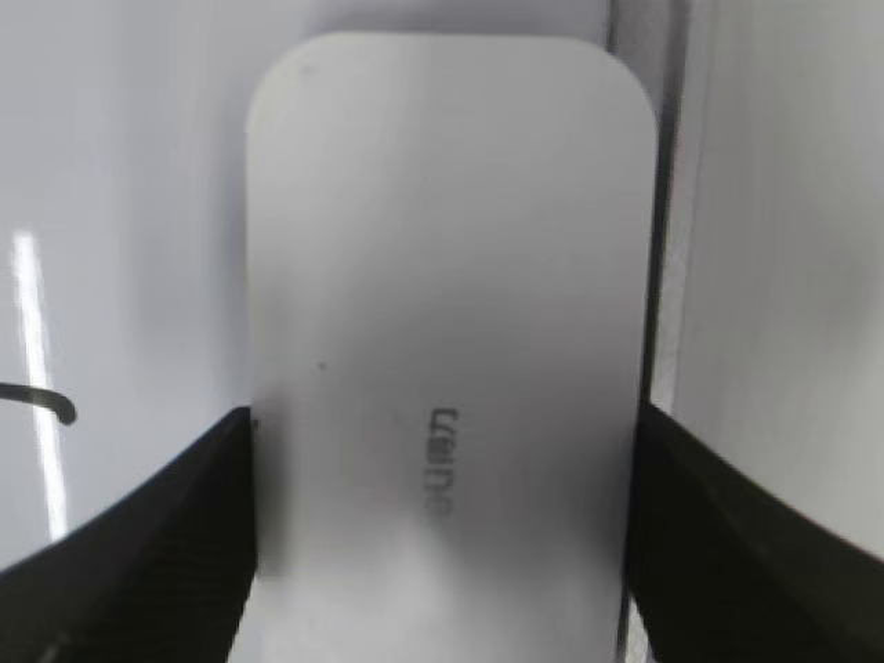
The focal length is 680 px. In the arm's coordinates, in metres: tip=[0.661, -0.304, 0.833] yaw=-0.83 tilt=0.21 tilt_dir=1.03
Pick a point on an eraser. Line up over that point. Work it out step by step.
Eraser: pixel (445, 416)
Going straight down, the gripper lands at: (438, 448)
Gap right in the image ≈ 0.002 m
Gap up in the image ≈ 0.011 m
Image right, in the arm's axes = (cos(yaw), sin(yaw)) = (cos(-0.83), sin(-0.83)) = (0.675, -0.738)
Image up, in the arm's axes = (-sin(yaw), cos(yaw)) = (0.738, 0.675)
Move = gap right × image right + gap up × image up = 0.002 × (0.675, -0.738) + 0.011 × (0.738, 0.675) = (0.009, 0.006) m
New position = tip + move = (0.661, -0.304) + (0.009, 0.006) = (0.670, -0.298) m
Length of the move = √(0.009² + 0.006²) = 0.011 m
Already lined up (within 0.02 m)? 0.011 < 0.02, so yes
